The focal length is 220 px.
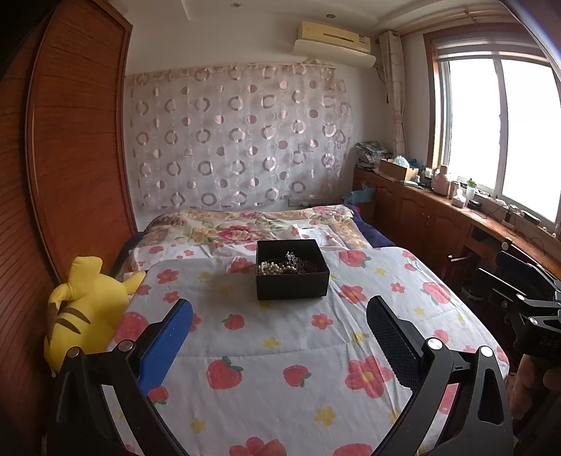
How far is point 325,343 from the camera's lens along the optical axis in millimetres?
290

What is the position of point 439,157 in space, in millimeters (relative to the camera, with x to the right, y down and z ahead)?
(1538, -787, 1555)

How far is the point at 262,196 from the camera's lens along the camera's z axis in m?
2.21

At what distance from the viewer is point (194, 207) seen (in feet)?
6.86

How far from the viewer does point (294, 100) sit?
1805mm

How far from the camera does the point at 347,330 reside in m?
0.31

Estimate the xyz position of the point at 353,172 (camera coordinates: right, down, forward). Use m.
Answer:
(0.832, -0.753, 2.259)

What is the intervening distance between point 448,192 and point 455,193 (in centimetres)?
12.2

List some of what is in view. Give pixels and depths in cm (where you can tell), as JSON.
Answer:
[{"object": "slatted wooden wardrobe", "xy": [70, 157]}, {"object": "quilt", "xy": [280, 367], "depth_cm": 25.4}, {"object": "yellow plush toy", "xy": [87, 308]}, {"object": "sheer curtain", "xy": [239, 140], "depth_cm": 190.0}, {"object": "jewelry", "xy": [286, 267], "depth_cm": 40.3}]

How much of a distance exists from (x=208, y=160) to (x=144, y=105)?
3.047 feet

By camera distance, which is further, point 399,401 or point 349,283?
point 349,283

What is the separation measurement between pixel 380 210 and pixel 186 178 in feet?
6.31

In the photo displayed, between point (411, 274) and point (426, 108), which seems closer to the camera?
point (411, 274)

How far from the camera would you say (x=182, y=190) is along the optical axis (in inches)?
78.22

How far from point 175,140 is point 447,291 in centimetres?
222.8

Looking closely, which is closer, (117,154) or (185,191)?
(117,154)

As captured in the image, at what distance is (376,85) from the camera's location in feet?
6.05

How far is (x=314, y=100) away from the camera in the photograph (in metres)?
1.83
